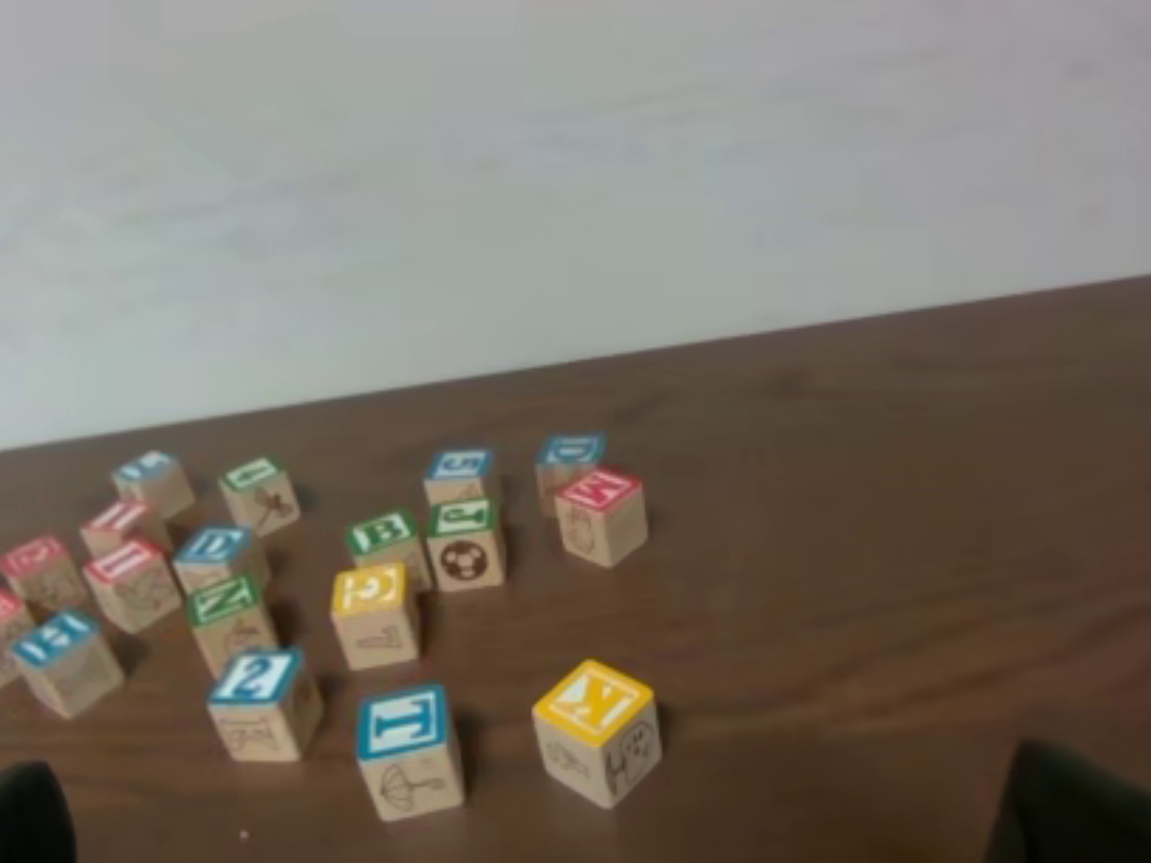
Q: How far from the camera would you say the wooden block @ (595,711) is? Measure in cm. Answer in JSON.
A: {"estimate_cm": 29.4}
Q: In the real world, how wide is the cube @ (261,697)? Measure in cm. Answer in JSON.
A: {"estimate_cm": 4.1}
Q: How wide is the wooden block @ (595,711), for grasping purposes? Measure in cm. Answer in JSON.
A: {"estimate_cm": 4.5}
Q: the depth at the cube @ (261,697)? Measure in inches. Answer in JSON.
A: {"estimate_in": 13.0}
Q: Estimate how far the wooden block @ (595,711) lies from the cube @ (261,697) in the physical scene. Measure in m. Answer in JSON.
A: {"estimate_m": 0.123}
